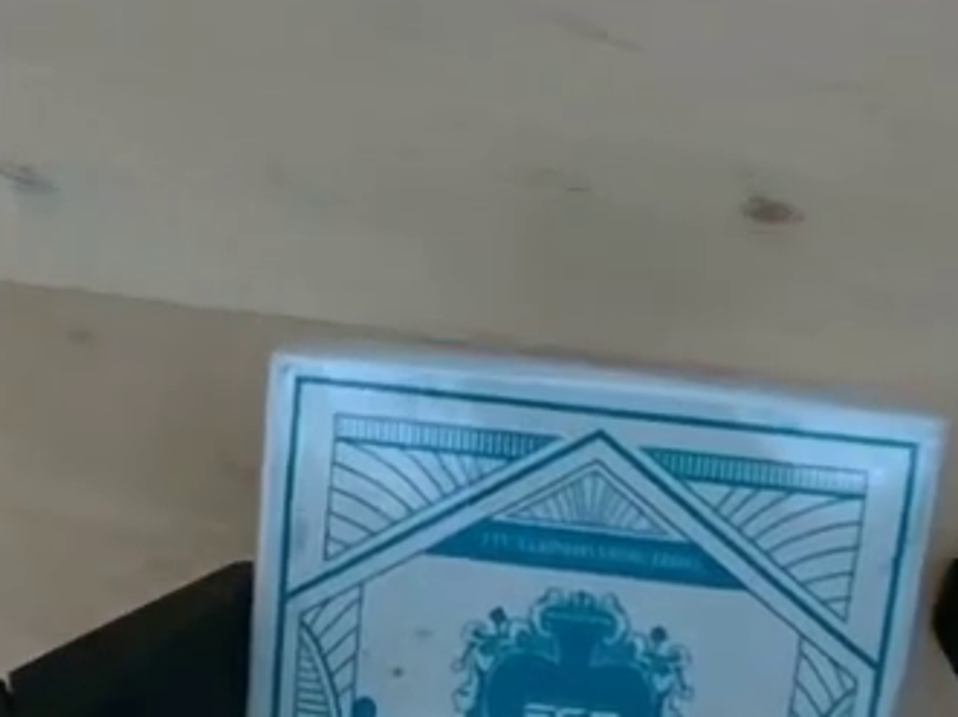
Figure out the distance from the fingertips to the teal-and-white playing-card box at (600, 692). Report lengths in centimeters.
2.0 cm
